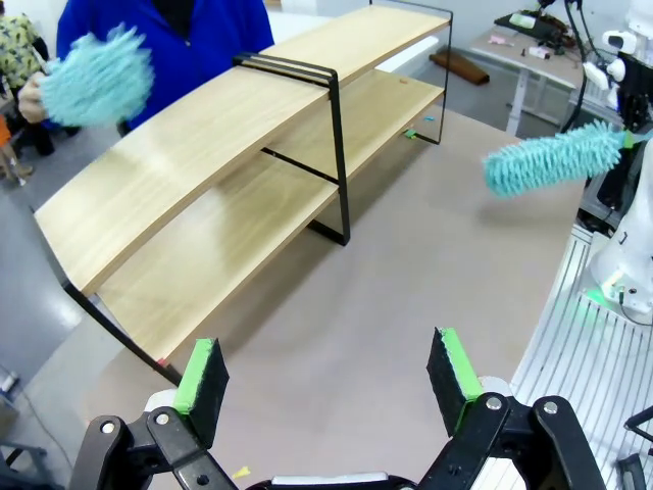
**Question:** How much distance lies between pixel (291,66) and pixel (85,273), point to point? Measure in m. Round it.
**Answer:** 0.39

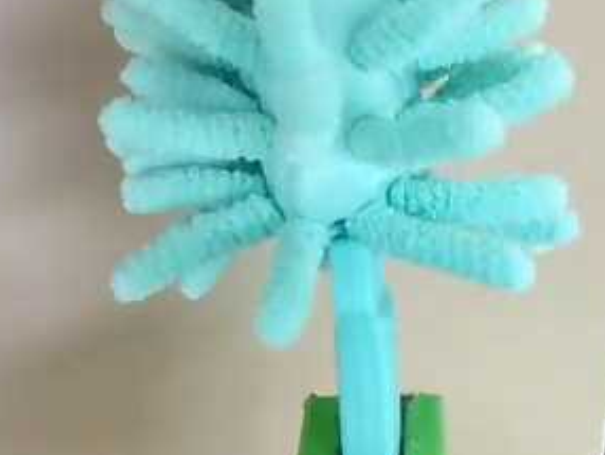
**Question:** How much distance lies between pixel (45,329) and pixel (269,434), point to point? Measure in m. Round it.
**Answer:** 0.09

